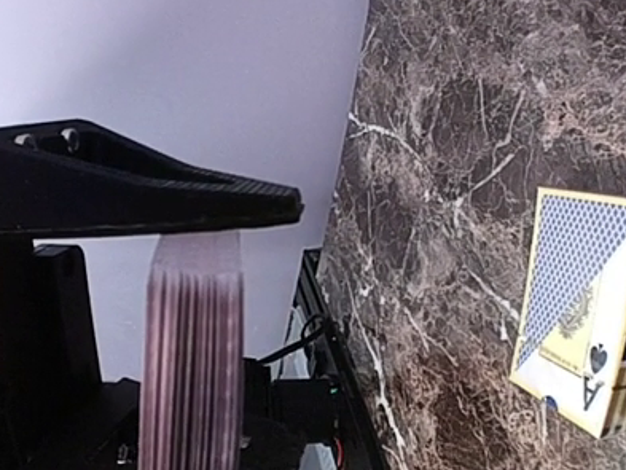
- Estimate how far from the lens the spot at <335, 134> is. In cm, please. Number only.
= 57.5
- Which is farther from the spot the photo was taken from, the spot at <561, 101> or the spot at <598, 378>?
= spot at <561, 101>
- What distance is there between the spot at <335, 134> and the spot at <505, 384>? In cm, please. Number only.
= 36.3
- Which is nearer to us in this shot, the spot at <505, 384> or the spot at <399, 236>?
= spot at <505, 384>
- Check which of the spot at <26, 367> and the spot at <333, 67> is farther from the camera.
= spot at <333, 67>
